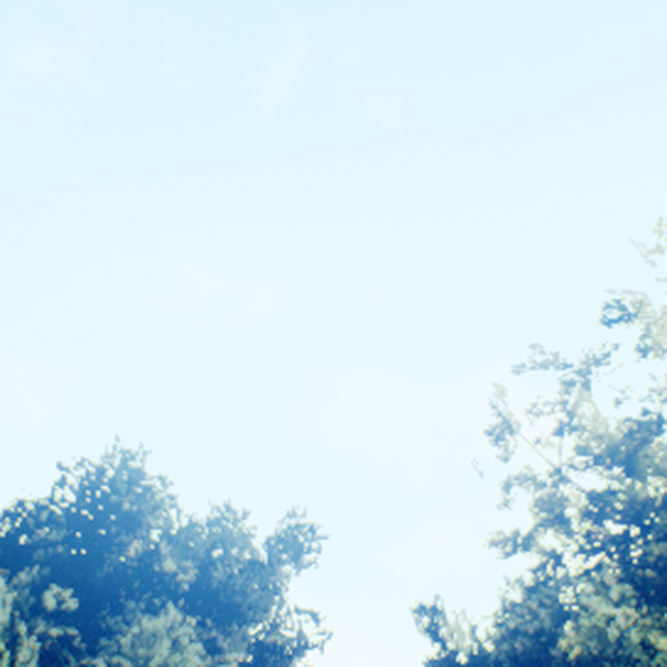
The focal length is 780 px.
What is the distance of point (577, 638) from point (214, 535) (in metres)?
27.6

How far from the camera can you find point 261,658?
47.0 metres

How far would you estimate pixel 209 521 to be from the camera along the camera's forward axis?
186 ft

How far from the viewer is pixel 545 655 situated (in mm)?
73013

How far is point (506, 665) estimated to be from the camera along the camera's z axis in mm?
78028

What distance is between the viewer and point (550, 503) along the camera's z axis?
89.3 ft

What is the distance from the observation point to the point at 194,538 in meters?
51.7

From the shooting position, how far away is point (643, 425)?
24121 millimetres

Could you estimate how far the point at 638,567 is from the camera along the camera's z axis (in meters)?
25.8

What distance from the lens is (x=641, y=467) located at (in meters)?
24.4

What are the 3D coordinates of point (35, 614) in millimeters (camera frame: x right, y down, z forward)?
(-16807, 15929, 44341)

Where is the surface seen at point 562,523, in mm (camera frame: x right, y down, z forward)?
(8017, 6681, 27650)

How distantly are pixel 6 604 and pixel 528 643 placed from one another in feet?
160

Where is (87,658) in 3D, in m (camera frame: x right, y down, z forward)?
(-12.94, 17.15, 41.36)
